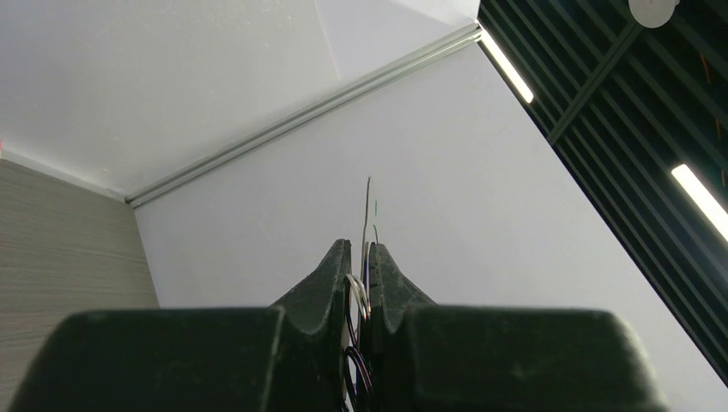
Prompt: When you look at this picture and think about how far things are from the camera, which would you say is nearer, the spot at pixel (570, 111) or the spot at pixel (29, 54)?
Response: Going with the spot at pixel (29, 54).

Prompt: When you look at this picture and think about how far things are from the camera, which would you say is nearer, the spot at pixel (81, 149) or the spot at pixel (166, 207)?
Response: Going with the spot at pixel (81, 149).

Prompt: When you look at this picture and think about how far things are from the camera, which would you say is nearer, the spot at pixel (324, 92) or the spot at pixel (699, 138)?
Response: Going with the spot at pixel (324, 92).

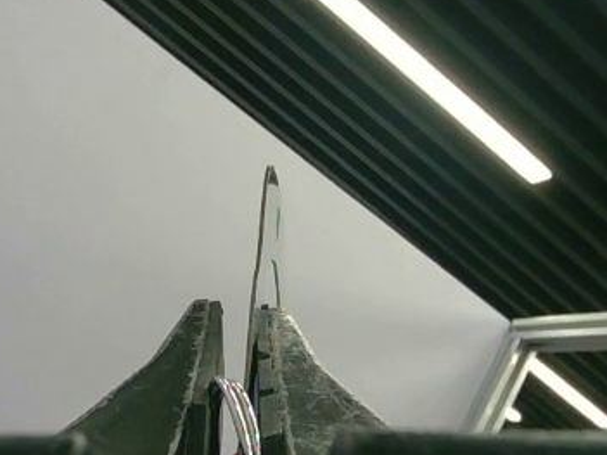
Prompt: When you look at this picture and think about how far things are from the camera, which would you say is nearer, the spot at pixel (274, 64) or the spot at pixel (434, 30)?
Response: Going with the spot at pixel (434, 30).

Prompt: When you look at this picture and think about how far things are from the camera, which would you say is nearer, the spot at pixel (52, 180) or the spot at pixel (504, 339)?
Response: Going with the spot at pixel (52, 180).

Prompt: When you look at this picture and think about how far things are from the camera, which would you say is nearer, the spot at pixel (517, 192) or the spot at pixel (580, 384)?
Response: Going with the spot at pixel (517, 192).

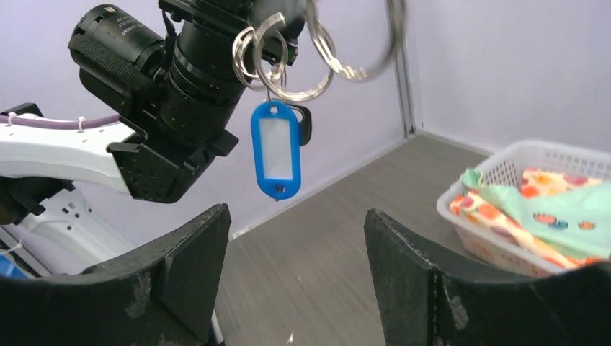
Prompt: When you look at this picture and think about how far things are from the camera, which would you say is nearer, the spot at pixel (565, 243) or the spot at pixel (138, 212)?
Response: Going with the spot at pixel (565, 243).

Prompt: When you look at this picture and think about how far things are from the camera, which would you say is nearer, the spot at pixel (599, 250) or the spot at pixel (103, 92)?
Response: Going with the spot at pixel (103, 92).

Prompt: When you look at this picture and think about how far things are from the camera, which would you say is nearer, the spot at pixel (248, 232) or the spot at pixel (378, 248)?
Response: Going with the spot at pixel (378, 248).

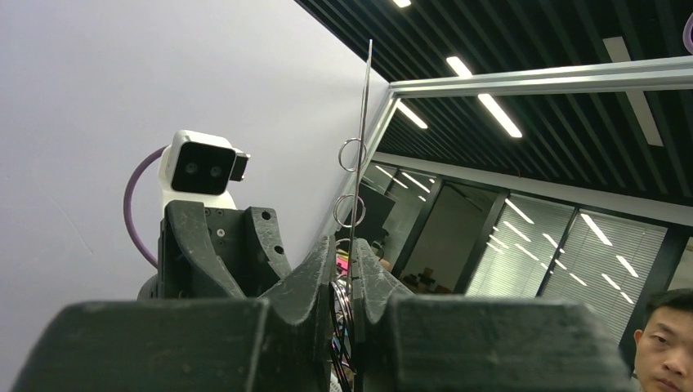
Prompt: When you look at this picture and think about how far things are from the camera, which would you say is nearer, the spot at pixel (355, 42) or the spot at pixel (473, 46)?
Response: Going with the spot at pixel (473, 46).

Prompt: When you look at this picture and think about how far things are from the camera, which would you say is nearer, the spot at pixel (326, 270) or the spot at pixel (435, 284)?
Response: Going with the spot at pixel (326, 270).

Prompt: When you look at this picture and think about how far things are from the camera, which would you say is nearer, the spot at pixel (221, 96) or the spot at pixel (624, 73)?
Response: Going with the spot at pixel (624, 73).

